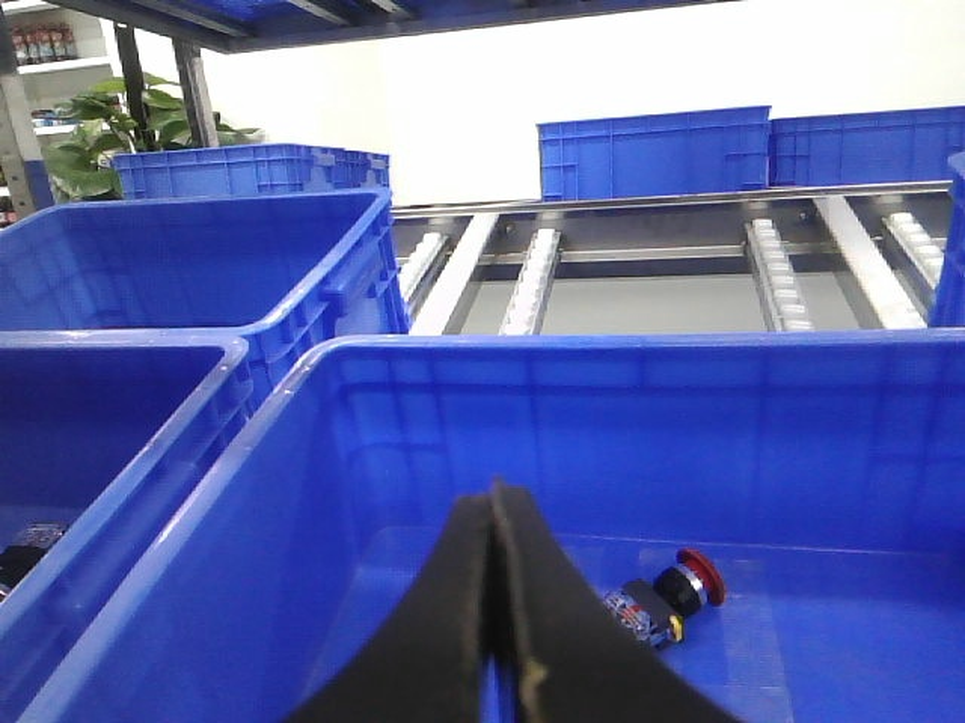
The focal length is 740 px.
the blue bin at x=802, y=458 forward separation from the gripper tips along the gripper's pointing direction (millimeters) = 313
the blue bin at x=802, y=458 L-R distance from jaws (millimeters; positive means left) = -196
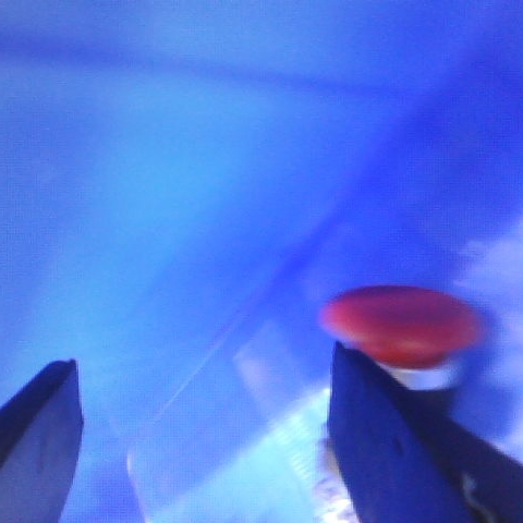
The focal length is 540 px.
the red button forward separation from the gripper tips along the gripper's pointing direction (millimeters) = 22
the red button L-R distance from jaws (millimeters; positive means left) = -51
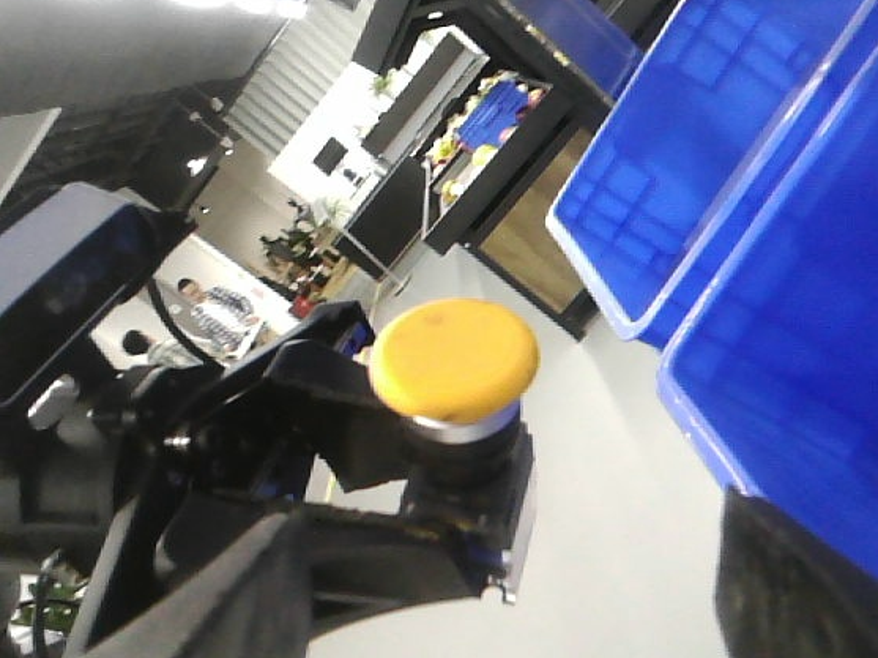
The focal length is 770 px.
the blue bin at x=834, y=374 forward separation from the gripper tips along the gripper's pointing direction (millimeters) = 333
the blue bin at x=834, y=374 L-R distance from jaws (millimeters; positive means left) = -195
